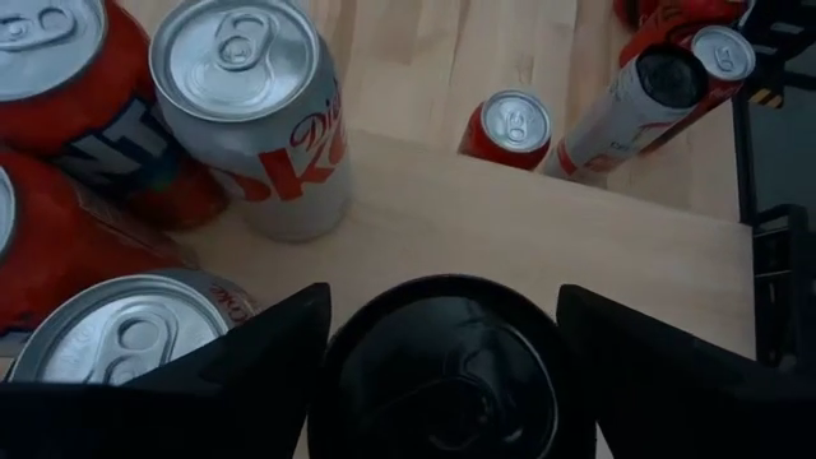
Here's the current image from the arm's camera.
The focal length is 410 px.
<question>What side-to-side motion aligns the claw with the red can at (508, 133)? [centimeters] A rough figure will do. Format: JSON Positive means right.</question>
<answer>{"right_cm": 6}</answer>
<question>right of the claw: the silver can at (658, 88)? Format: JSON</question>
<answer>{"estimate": true}</answer>
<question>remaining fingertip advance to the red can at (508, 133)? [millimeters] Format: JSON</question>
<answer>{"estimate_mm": 213}</answer>
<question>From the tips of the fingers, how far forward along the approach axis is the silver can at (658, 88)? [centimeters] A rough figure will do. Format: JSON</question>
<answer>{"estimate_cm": 21}</answer>
